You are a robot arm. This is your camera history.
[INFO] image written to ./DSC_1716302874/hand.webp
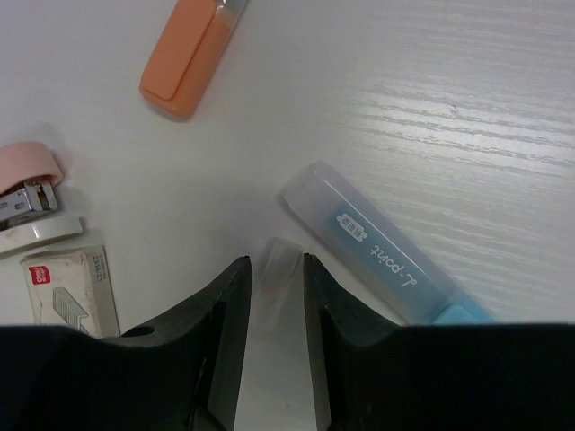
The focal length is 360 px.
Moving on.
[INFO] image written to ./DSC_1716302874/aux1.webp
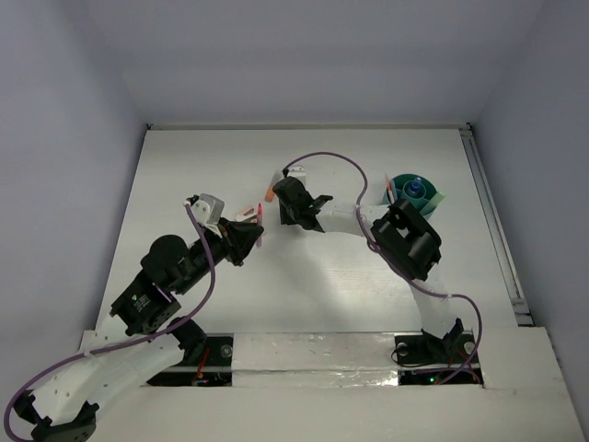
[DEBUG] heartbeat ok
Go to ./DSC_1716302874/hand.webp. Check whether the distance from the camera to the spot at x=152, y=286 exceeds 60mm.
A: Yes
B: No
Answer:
A
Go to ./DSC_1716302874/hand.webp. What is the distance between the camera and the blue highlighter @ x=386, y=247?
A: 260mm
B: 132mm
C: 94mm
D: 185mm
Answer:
B
